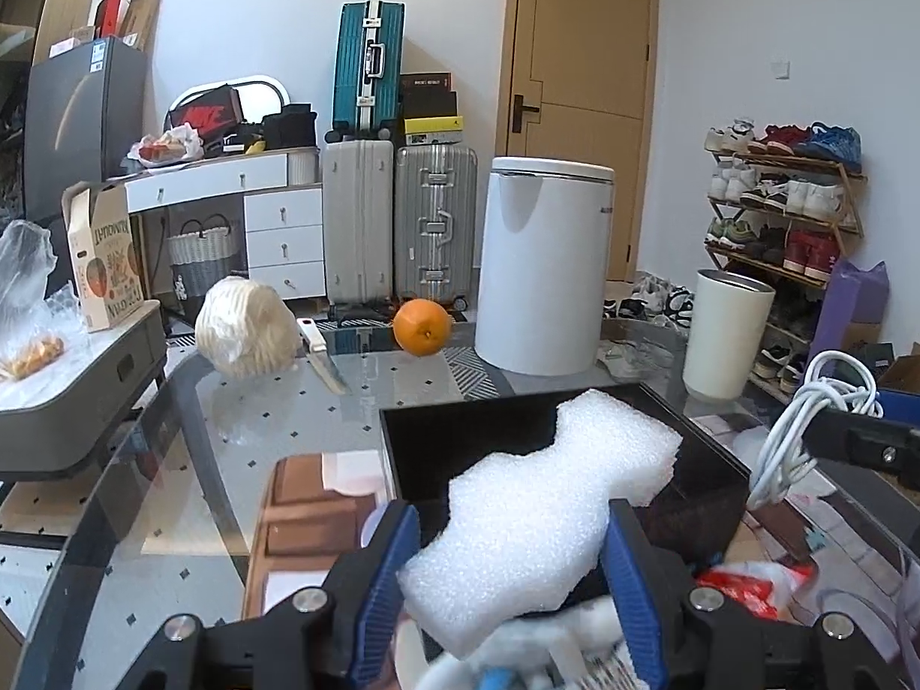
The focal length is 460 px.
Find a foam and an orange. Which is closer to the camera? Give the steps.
Foam: pixel (523, 534), depth ≈ 10.7 cm
Orange: pixel (423, 323), depth ≈ 47.4 cm
Compare the depths: 10.7 < 47.4
Closer to the camera: foam
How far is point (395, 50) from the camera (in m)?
1.467
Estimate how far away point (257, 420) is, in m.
0.363
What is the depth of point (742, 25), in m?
1.470
